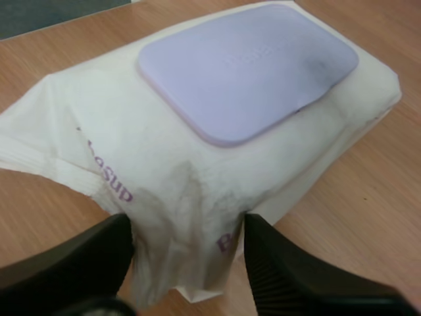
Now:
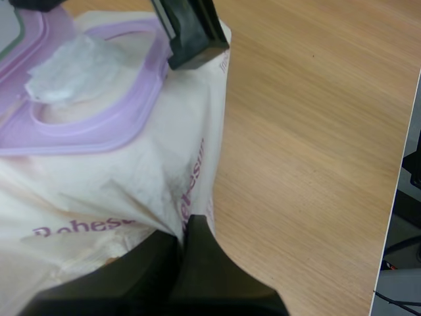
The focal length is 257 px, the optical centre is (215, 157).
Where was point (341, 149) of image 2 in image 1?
out of view
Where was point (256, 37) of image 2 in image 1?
[409, 100]
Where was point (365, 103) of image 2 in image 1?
out of view
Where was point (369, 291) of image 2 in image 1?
out of view
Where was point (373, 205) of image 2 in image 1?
out of view
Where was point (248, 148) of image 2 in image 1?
[411, 232]
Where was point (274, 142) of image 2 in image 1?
out of view
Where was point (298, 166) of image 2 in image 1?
out of view
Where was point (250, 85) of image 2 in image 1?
[407, 154]
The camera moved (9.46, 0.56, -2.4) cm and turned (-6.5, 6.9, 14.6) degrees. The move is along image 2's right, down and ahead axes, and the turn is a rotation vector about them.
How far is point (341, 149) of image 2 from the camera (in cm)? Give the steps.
Match in image 1: out of view, so can't triangulate
Depth by eye ≈ 24.0 cm
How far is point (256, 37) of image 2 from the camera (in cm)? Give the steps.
Match in image 1: (409, 100)
Lens distortion: small
With the camera's turn undone = (409, 100) rotated by (6.5, -6.9, -14.6) degrees = (348, 32)
Disparity in x = 348 − 256 = 92 px
Pixels from centre = 348 − 215 = 133 px
Depth = (focal length × move right − pixels from centre × move ahead) / disparity = (257 × 9.46 − 133 × (-2.4)) / 92 = (2431.22 − (-319.2)) / 92 = 2750.42 / 92 = 29.9 cm
